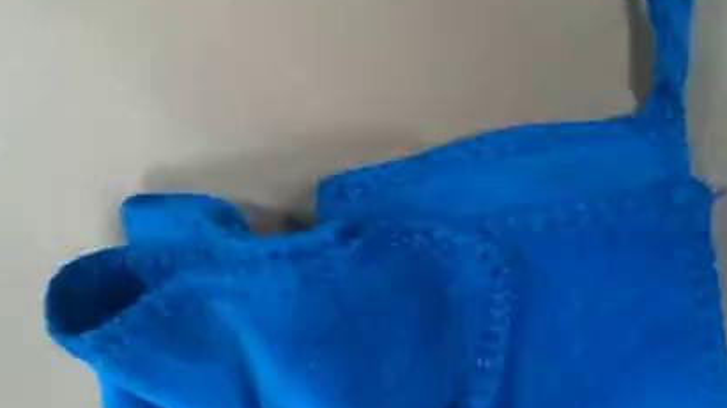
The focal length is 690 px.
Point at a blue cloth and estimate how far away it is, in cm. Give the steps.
Position in the image: (490, 331)
Edge pixels: (87, 363), (717, 285)
Apparent span = sqrt((717 - 87)**2 + (363 - 285)**2) = 635 px
Actual span ~ 13.0 cm
Depth = focal length * actual span / apparent span = 690 * 13.0 / 635 = 14.1 cm
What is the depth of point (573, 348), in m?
0.14
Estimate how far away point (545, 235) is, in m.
0.14
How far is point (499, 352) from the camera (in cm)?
14.4
